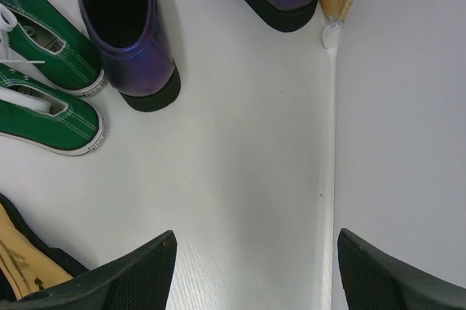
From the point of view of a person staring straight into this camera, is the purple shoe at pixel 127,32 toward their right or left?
right
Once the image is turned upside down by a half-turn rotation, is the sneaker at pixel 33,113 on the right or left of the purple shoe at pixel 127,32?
right
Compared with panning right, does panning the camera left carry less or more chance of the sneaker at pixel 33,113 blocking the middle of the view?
more
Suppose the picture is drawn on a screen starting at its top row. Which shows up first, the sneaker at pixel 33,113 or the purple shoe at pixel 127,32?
the purple shoe
